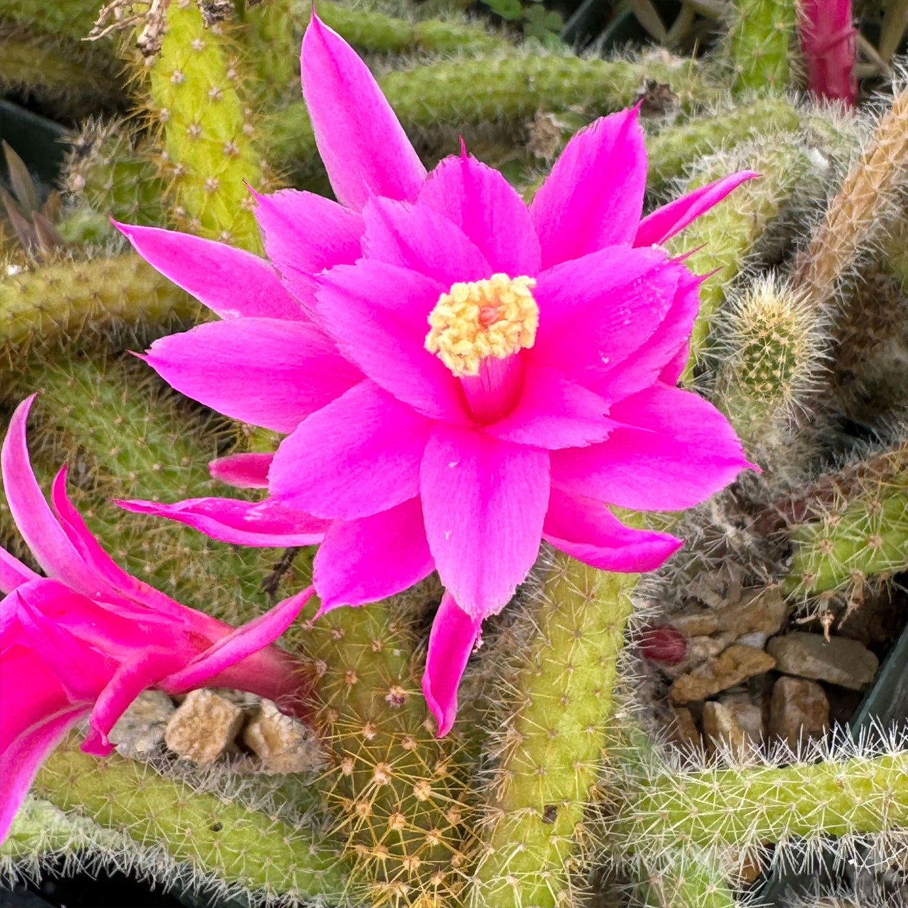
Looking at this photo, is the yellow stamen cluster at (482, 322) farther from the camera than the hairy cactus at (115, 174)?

no

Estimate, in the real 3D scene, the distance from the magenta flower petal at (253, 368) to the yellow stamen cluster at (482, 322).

23 millimeters

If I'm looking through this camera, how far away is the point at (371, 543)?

142 millimeters

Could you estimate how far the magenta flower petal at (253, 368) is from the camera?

143 millimeters

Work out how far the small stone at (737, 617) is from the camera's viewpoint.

225 millimeters

